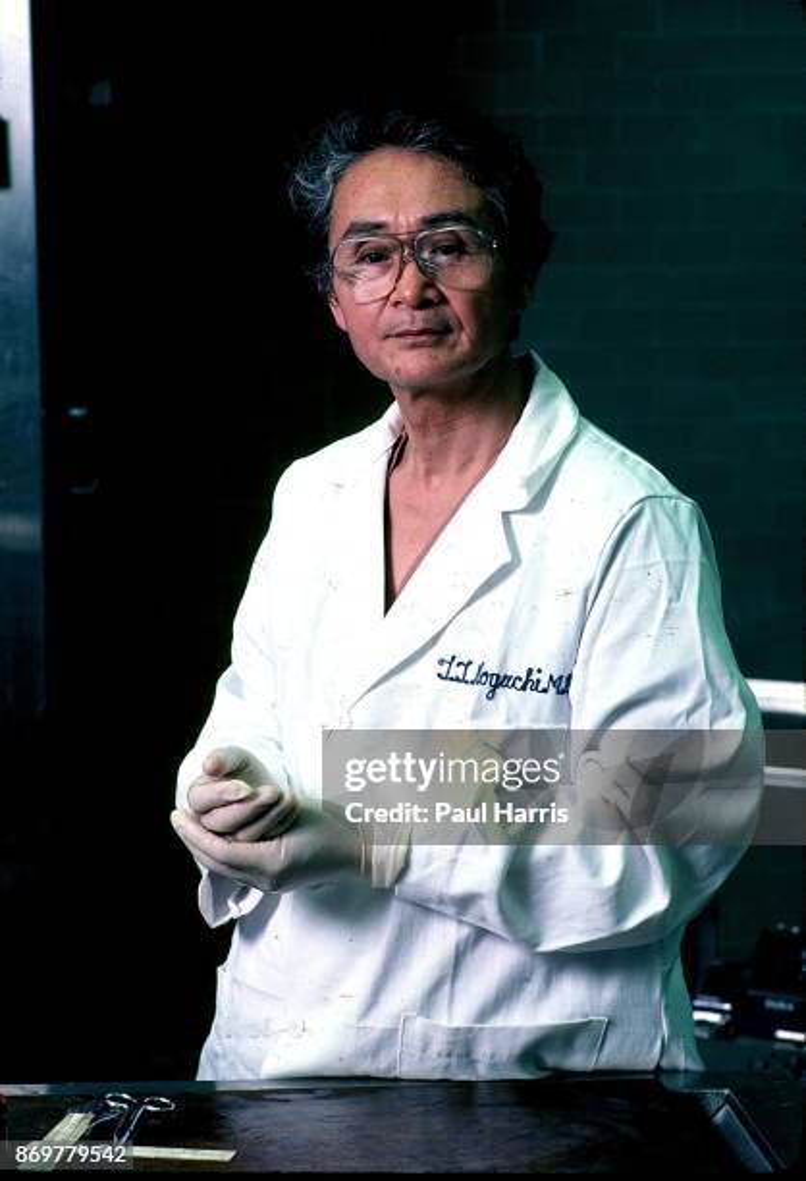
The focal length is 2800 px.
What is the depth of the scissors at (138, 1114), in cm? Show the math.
Edge pixels: (105, 1104), (175, 1104)
Actual span across the view ≈ 5.0 cm
Span in pixels = 175 − 105 = 70 px
Depth = focal length × actual span / span in pixels = 2800 × 5.0 / 70 = 200.0 cm
